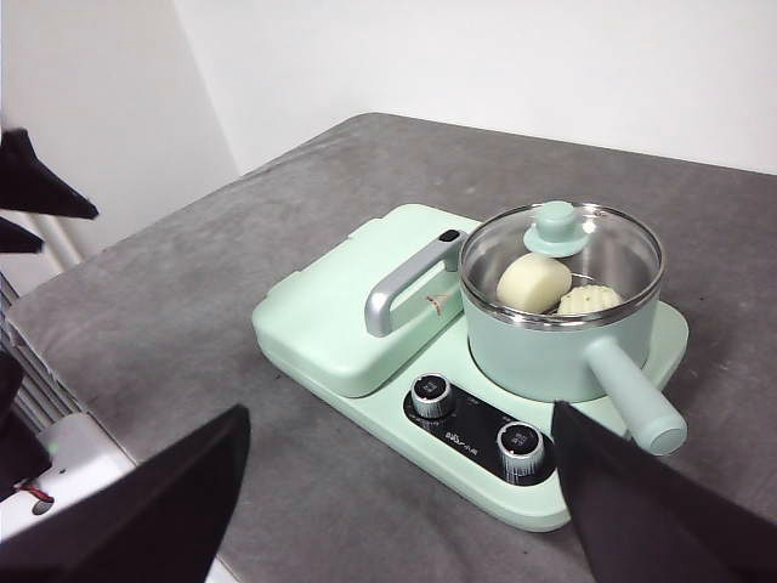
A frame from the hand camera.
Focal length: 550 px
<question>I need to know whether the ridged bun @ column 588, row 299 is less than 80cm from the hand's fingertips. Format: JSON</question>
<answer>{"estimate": true}</answer>
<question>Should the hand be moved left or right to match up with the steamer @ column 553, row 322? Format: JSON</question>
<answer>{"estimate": "right"}</answer>
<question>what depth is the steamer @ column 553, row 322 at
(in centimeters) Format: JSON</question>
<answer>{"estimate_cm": 39}</answer>
